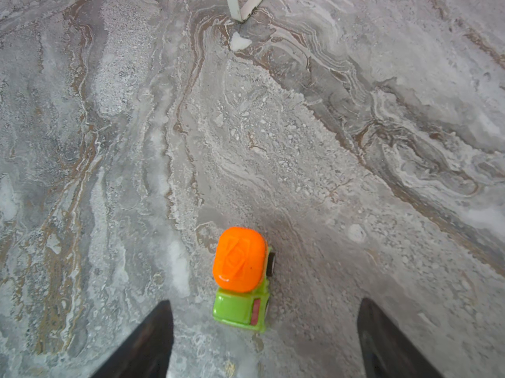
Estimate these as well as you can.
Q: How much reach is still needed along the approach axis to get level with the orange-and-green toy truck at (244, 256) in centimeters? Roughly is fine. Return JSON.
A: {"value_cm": 4}
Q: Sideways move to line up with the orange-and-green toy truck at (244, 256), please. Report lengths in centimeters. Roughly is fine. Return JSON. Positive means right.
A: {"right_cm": -1}
